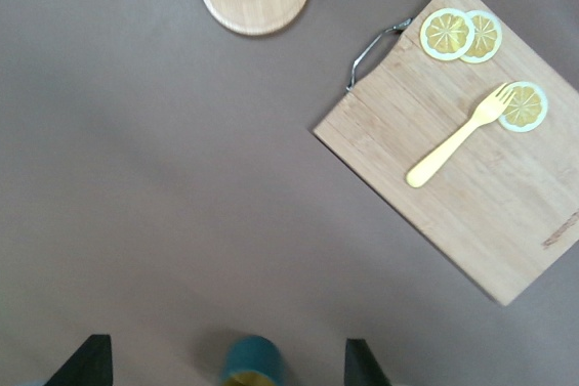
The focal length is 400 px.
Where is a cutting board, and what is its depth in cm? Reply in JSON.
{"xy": [498, 209], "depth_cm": 48.4}
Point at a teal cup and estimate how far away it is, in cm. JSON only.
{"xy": [245, 383], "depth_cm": 53.3}
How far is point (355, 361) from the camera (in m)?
0.14
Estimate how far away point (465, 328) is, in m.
0.52
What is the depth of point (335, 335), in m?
0.53
